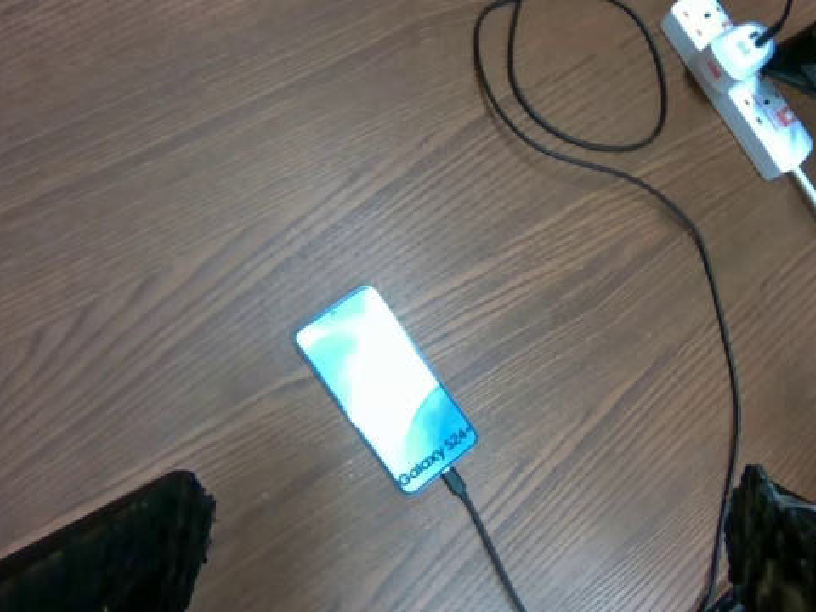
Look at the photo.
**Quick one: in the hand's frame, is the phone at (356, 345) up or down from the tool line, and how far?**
15.1 cm down

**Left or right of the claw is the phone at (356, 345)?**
Left

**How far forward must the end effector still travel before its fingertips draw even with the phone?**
31.3 cm

